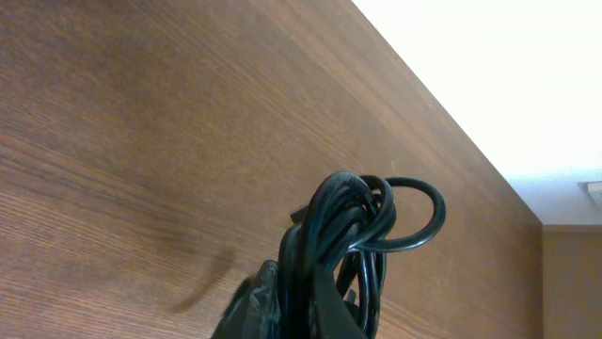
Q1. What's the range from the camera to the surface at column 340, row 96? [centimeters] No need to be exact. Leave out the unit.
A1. 42

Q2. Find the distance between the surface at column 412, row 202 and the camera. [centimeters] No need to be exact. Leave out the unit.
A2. 49

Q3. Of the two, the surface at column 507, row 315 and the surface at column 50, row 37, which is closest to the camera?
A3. surface at column 50, row 37

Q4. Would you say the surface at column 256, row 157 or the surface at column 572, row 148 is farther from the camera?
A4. surface at column 572, row 148

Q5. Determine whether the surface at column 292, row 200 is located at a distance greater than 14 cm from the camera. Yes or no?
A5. yes

